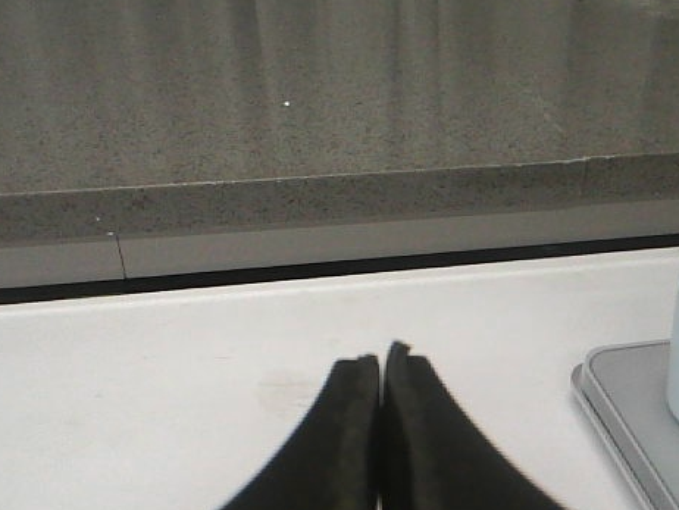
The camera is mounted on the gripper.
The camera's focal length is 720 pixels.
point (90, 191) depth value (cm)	53.8
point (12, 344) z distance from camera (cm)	54.1
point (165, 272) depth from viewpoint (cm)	58.8
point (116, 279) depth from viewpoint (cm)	58.8
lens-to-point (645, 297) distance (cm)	57.1
